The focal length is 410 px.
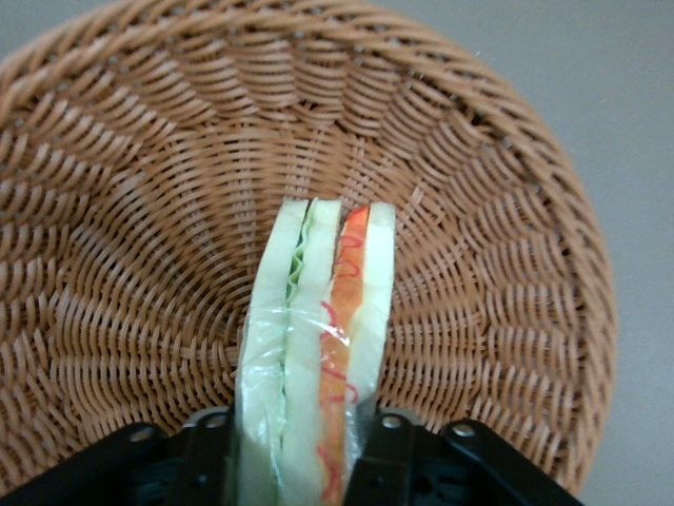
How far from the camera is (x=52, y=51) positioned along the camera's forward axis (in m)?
0.139

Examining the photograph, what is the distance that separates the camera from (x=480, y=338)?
211 mm

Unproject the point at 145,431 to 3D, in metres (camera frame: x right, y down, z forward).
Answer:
(-0.053, 0.048, 0.112)

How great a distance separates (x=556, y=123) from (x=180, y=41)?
0.182m

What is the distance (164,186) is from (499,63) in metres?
0.176

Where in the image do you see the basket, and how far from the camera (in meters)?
(136, 210), 0.193 meters

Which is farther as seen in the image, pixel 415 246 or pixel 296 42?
pixel 415 246

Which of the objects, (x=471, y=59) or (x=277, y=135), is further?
(x=277, y=135)

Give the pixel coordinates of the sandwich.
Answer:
(321, 306)

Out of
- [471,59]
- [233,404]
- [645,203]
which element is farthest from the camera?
[645,203]

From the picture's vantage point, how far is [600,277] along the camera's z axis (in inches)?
6.67

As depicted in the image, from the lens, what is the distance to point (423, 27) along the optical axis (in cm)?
14.7

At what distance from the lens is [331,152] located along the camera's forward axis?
0.645 ft

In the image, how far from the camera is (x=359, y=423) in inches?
4.76

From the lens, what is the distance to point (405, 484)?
0.086 meters

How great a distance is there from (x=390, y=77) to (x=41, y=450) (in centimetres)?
22.8

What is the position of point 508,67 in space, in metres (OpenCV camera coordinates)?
(0.085, -0.097, 0.206)

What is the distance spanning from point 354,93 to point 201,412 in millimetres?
138

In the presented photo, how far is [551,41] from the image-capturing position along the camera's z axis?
20.6 centimetres
